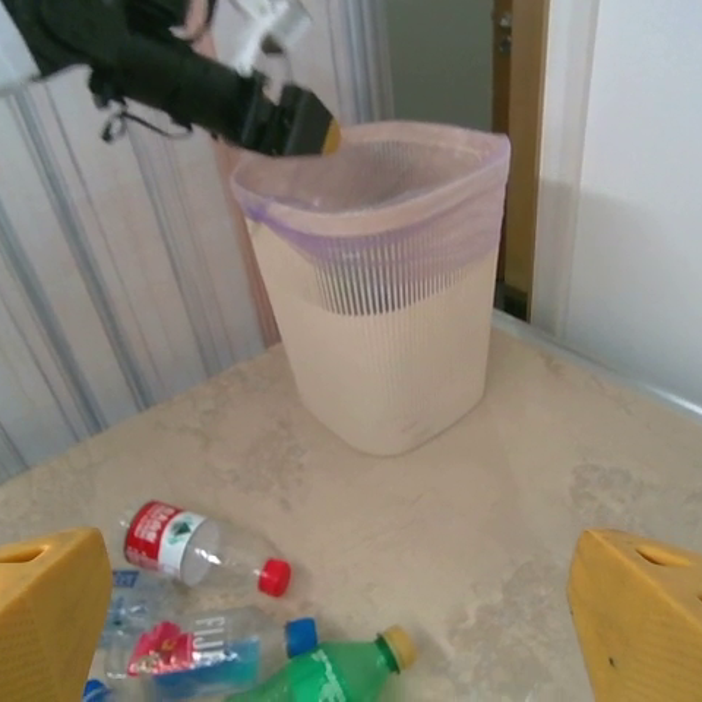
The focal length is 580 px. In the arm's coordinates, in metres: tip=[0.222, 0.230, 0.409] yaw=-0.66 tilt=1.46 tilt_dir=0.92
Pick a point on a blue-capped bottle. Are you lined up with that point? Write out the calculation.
Blue-capped bottle: pixel (223, 651)
Where the gripper would land if lowered vertically: below the image
Error right in the image ≈ -0.134 m
Error up in the image ≈ 0.181 m
Image right, in the arm's axes = (cos(yaw), sin(yaw)) = (cos(-0.66), sin(-0.66)) = (0.790, -0.613)
Image up, in the arm's axes = (-sin(yaw), cos(yaw)) = (0.613, 0.790)
Move = error right × image right + error up × image up = -0.134 × (0.790, -0.613) + 0.181 × (0.613, 0.790) = (0.005, 0.225) m
Target = tip + move = (0.222, 0.230) + (0.005, 0.225) = (0.227, 0.455) m
Distance to move = √(0.005² + 0.225²) = 0.225 m
Lined up (within 0.02 m)? 0.225 ≥ 0.02, so no
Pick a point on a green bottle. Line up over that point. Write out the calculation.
Green bottle: pixel (345, 672)
Where the gripper would land if lowered vertically: below the image
Error right in the image ≈ -0.039 m
Error up in the image ≈ 0.158 m
Image right, in the arm's axes = (cos(yaw), sin(yaw)) = (cos(-0.66), sin(-0.66)) = (0.790, -0.613)
Image up, in the arm's axes = (-sin(yaw), cos(yaw)) = (0.613, 0.790)
Move = error right × image right + error up × image up = -0.039 × (0.790, -0.613) + 0.158 × (0.613, 0.790) = (0.066, 0.149) m
Target = tip + move = (0.222, 0.230) + (0.066, 0.149) = (0.288, 0.379) m
Distance to move = √(0.066² + 0.149²) = 0.163 m
Lined up before the move (within 0.02 m)? 0.163 ≥ 0.02, so no
